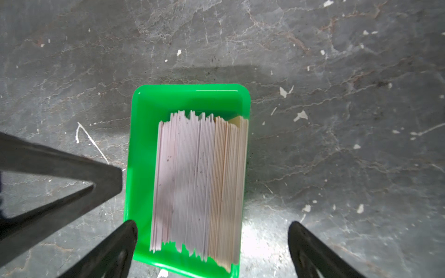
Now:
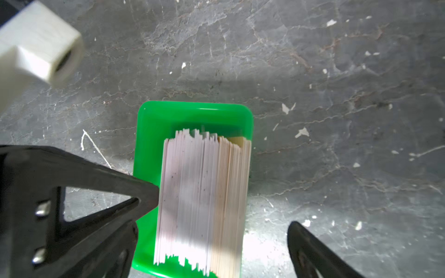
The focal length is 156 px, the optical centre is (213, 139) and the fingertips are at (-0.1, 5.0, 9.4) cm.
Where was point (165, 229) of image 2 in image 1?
[161, 215]
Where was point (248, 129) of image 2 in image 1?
[245, 109]
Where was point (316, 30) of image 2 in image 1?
[312, 11]
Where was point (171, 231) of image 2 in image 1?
[167, 216]
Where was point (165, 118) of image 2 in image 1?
[161, 103]
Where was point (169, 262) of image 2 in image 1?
[166, 248]
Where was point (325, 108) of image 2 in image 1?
[324, 90]
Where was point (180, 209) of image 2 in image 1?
[177, 193]
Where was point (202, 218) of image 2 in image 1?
[199, 201]
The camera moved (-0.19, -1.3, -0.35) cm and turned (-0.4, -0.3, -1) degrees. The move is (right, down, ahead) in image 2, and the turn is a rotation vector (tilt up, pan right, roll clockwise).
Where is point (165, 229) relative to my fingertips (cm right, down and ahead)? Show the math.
In image 1: (161, 215)
Lens distortion: small
With the camera's turn undone = (161, 215) rotated by (0.4, 0.3, 1) degrees = (161, 213)
Disparity in y = 213 - 229 = -16 px
Pixels from centre = 213 - 139 = 74 px
Depth = (focal length * move down - pixels from centre * move ahead) / disparity = (156 * (-1.3) - 74 * (-0.35)) / (-16) = (-202.8 - (-25.9)) / (-16) = -176.9 / (-16) = 11.1 cm
Right of the camera ≈ -3.4 cm
Down from the camera ≈ 6.0 cm
From the fingertips = (right, down, depth) - fingertips = (-3.4, 6.0, 11.1) - (-0.1, 5.0, 9.4) = (-3.3, 1.0, 1.7) cm
Is that point where the fingertips would close? maybe
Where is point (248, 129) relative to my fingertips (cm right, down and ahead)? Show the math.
In image 1: (245, 109)
Lens distortion: small, but non-square pixels can throw off triangulation
Estimated depth ≈ 10.8 cm
Right of the camera = (x - centre x) * depth / focal length = (248 - 213) * 10.8 / 156 = 2.4 cm
Down from the camera = (y - centre y) * depth / focal length = (129 - 139) * 10.8 / 156 = -0.7 cm
From the fingertips = (right, down, depth) - fingertips = (2.4, -0.7, 10.8) - (-0.1, 5.0, 9.4) = (2.5, -5.7, 1.4) cm
Is that point where the fingertips would close? no
